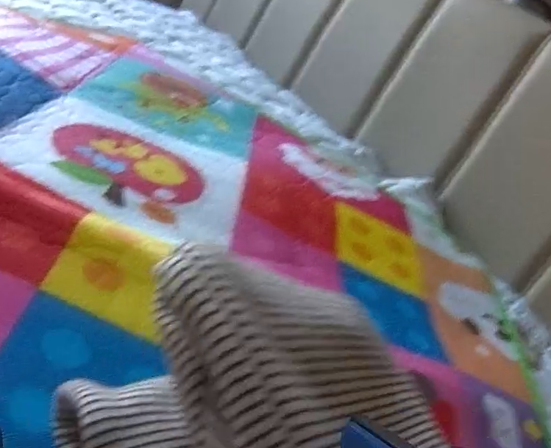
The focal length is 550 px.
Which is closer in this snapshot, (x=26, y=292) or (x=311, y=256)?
(x=26, y=292)

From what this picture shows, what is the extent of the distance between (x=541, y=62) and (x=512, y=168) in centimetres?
15.3

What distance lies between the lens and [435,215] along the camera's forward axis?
26.62 inches

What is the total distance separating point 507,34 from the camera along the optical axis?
69.6 cm

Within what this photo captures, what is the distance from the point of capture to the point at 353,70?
0.89 metres

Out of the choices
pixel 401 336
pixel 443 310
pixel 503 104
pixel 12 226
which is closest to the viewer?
pixel 12 226

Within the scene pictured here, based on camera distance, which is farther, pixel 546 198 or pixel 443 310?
pixel 546 198

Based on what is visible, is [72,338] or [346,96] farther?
[346,96]

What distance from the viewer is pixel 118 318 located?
26.9 cm

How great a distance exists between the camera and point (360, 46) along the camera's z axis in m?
0.89

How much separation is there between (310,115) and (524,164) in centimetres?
38.4

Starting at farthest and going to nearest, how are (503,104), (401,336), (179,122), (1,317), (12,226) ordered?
(503,104), (179,122), (401,336), (12,226), (1,317)

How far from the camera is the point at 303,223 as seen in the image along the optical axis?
0.48 m

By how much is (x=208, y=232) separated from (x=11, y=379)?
0.698 feet

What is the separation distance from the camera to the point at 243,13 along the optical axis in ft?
3.70

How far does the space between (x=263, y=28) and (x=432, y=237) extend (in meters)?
0.65

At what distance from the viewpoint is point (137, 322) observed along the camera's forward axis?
27.3 centimetres

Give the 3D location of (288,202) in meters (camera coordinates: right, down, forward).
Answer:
(0.012, -0.019, 0.499)

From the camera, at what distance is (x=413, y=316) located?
0.46 meters

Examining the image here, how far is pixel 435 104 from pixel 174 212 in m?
0.51

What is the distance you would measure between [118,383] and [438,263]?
40.6 centimetres

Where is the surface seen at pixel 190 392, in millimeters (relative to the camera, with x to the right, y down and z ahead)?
(-23, 46, 145)

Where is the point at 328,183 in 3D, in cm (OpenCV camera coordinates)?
(5.7, -4.3, 58.3)
